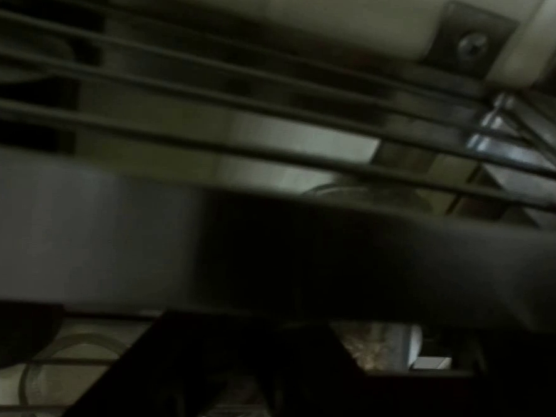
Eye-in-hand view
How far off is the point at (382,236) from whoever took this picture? 7.0 cm from the camera.
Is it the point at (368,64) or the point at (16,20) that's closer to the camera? I'd say the point at (16,20).
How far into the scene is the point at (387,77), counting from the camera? Around 14.5 cm.
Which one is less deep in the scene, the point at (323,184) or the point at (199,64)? It looks like the point at (199,64) is nearer.
